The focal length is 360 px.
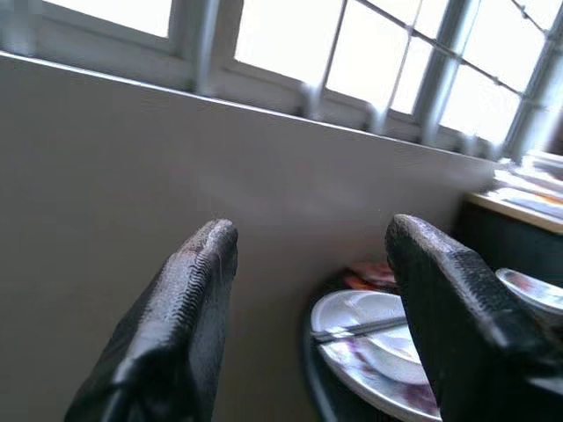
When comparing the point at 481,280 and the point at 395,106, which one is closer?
the point at 481,280

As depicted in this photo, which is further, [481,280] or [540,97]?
[540,97]

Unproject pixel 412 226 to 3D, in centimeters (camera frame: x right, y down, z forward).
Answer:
(3.3, 0.5, 9.0)

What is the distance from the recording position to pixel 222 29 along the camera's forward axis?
1.496 ft

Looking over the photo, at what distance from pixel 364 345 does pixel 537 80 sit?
1.064m

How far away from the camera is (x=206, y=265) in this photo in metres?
0.072

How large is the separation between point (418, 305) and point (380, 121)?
678 millimetres

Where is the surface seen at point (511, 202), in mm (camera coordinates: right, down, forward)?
(568, -8, 878)

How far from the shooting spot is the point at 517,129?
3.491 feet

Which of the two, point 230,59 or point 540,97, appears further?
point 540,97

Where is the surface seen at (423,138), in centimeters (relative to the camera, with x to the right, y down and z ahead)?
(32.8, -15.7, 82.4)

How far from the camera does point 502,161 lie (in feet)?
3.513

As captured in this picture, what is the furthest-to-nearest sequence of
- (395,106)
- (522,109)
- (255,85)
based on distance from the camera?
(522,109) > (395,106) > (255,85)

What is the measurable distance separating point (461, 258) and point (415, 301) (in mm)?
16

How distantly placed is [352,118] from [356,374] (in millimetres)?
448

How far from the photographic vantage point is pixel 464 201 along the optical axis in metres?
0.861

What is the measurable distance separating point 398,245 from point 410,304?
15 mm

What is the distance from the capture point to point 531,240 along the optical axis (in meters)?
0.818

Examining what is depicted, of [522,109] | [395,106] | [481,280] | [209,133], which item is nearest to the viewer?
[481,280]

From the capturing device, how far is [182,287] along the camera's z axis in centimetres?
6.5

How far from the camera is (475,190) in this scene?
34.37 inches

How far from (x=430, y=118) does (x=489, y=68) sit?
240 mm

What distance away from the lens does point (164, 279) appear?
6.8cm
